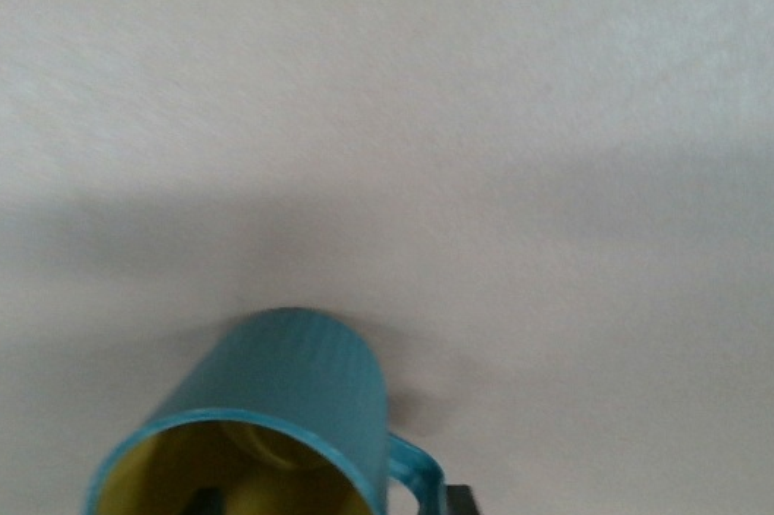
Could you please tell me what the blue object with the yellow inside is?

A cup

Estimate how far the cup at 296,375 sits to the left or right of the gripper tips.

1.1 cm to the left

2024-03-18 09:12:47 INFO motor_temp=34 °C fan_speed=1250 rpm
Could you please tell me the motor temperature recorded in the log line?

34 °C

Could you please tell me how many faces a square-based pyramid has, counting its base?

Five faces

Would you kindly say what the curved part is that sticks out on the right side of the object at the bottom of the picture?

It is the object's handle.

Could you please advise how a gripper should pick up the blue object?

Close gently on its rim or wall, without squeezing hard.

